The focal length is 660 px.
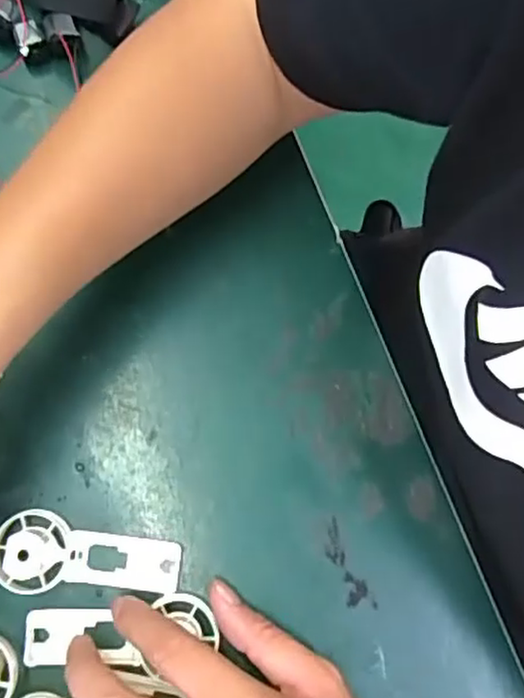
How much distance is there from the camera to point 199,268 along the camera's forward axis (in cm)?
38.0

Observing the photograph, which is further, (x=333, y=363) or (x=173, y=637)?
(x=333, y=363)

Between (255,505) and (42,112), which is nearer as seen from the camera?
(255,505)

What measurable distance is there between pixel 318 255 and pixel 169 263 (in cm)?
8.7

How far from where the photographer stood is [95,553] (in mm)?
342

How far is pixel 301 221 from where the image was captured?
15.22 inches

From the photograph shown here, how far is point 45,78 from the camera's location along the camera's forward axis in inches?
16.28

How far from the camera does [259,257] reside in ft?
1.260

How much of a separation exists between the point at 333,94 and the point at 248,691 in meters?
0.272

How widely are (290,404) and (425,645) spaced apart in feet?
0.452

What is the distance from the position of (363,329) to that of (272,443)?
0.276 ft

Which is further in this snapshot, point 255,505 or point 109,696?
point 255,505

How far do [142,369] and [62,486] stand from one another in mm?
75

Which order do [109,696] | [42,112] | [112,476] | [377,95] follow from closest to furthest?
[109,696], [377,95], [112,476], [42,112]

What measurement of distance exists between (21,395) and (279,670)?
0.637 feet

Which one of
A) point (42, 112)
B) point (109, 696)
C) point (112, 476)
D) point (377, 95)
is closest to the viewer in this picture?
point (109, 696)

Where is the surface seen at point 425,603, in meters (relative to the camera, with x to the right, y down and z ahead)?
(0.082, 0.129, 0.349)

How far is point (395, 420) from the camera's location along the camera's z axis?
0.371 meters

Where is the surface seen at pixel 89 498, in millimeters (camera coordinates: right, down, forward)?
(-93, 78, 350)

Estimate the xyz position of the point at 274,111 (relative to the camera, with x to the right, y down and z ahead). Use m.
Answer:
(0.006, -0.125, 0.337)

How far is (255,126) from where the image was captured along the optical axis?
335mm

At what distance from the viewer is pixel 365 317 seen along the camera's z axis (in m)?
0.383

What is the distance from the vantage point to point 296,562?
35.2 centimetres
